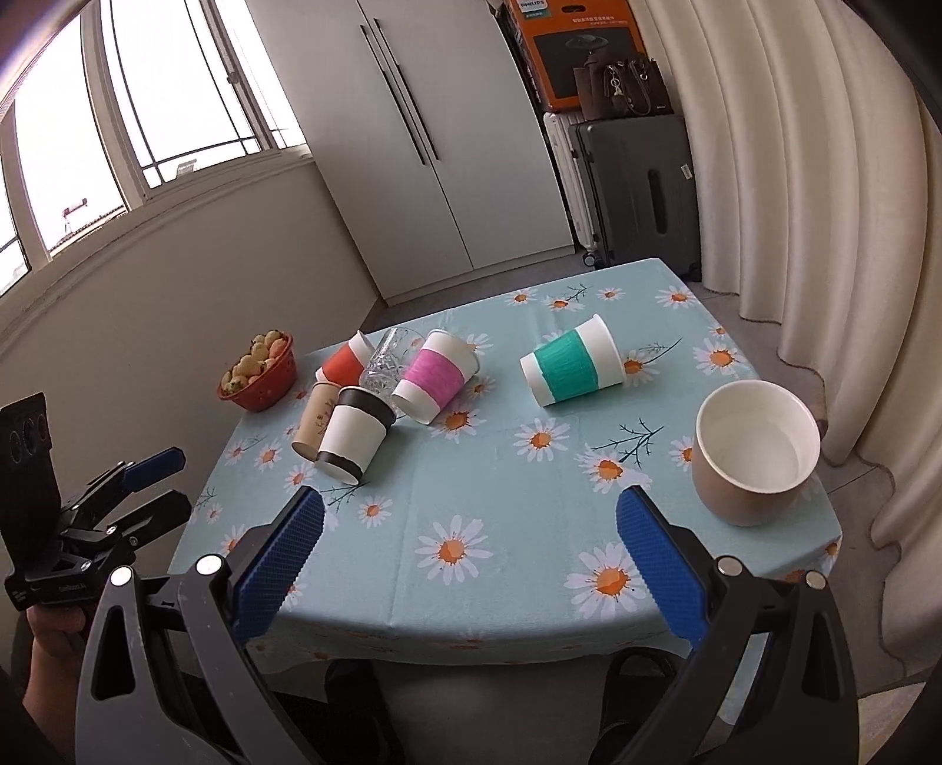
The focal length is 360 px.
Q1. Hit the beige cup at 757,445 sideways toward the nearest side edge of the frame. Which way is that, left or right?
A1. Right.

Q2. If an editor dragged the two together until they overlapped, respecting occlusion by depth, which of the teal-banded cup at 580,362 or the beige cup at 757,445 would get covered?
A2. The teal-banded cup.

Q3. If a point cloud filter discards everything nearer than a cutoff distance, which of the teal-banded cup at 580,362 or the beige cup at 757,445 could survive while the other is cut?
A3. The teal-banded cup.

